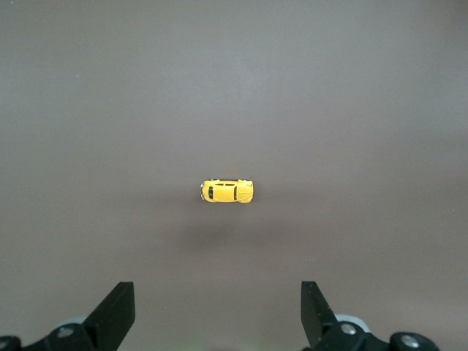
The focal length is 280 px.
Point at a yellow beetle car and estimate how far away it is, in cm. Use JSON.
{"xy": [216, 190], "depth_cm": 57.2}
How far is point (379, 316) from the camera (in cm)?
66.1
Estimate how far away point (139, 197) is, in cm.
60.7
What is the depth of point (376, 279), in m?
0.644
